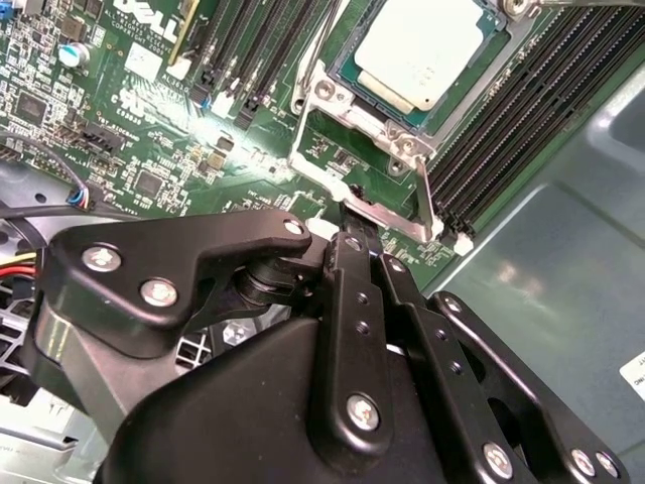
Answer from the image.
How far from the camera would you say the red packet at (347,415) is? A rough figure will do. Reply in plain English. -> I'd need a view that shows the red packet, and this one doesn't.
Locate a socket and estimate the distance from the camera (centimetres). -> (325,90), 17cm
